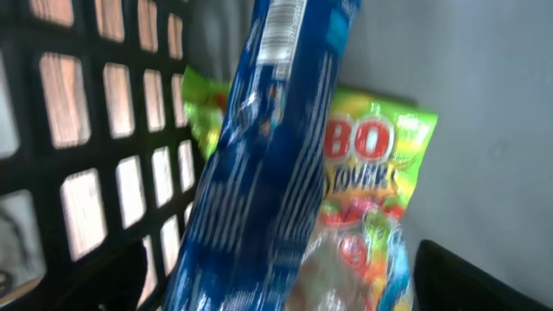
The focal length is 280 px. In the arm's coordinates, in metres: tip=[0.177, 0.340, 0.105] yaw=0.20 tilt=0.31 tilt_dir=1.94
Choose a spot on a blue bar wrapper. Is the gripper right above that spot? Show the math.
Blue bar wrapper: pixel (260, 188)
Going straight down, the gripper lands at: (278, 229)
Offset right in the image ≈ -0.008 m
Offset up in the image ≈ 0.018 m
Image right, in the arm's axes = (cos(yaw), sin(yaw)) = (cos(0.20), sin(0.20)) = (0.980, 0.199)
Image up, in the arm's axes = (-sin(yaw), cos(yaw)) = (-0.199, 0.980)
Move = offset right · image right + offset up · image up = -0.008 · (0.980, 0.199) + 0.018 · (-0.199, 0.980) = (-0.011, 0.016) m
New position = tip + move = (0.177, 0.340) + (-0.011, 0.016) = (0.166, 0.356) m
Length of the move = √((-0.011)² + 0.016²) = 0.019 m
Lined up (within 0.02 m)? 0.019 < 0.02, so yes
